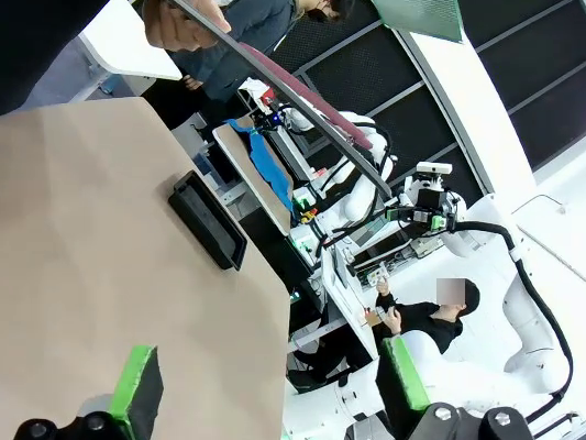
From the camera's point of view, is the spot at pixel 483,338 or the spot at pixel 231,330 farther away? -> The spot at pixel 483,338
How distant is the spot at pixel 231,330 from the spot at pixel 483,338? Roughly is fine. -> 331 centimeters
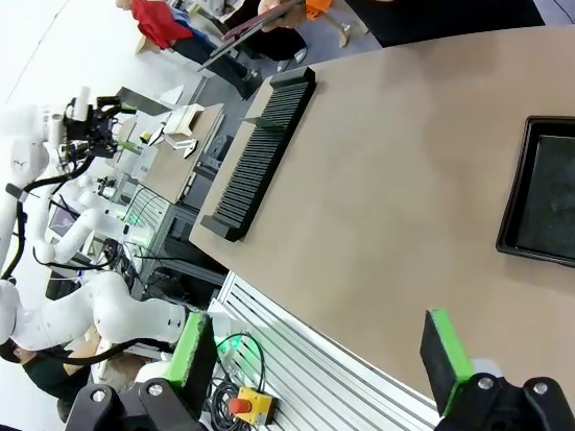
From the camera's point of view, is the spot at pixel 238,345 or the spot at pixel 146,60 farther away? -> The spot at pixel 146,60
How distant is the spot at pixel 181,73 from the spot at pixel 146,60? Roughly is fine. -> 54 centimeters
